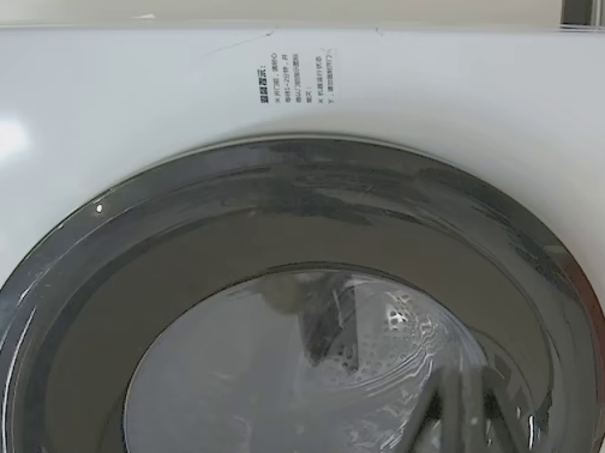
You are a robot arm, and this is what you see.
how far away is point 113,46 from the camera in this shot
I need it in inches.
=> Somewhere near 16.0 in.
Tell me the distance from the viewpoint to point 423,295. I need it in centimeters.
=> Its depth is about 44.6 cm.
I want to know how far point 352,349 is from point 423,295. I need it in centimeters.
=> It comes to 7.5 cm.
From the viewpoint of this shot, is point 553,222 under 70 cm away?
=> Yes
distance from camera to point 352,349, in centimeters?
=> 47.6 cm from the camera.
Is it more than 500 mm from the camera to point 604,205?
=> No
